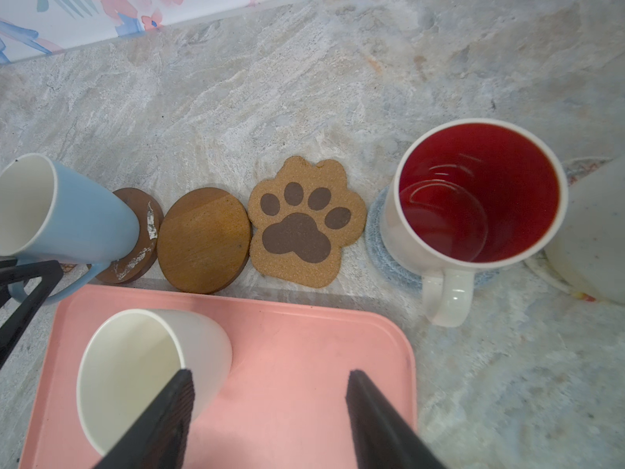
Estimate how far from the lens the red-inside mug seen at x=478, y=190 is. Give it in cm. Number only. 22.7
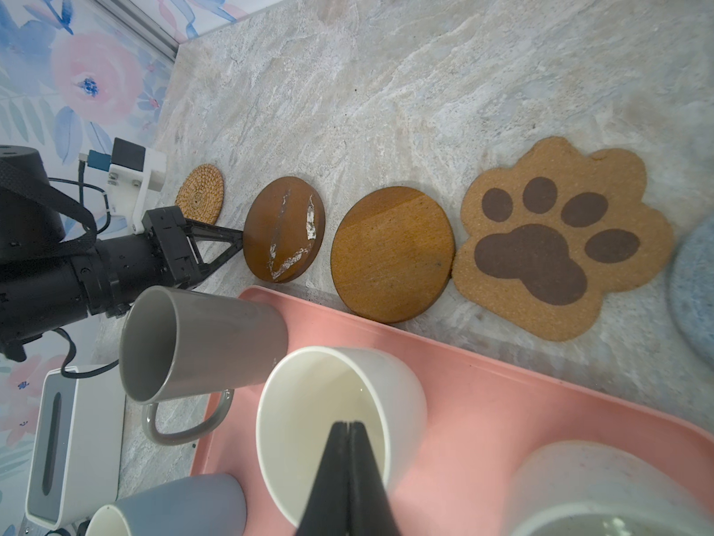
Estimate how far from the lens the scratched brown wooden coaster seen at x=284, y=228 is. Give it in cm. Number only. 31.5
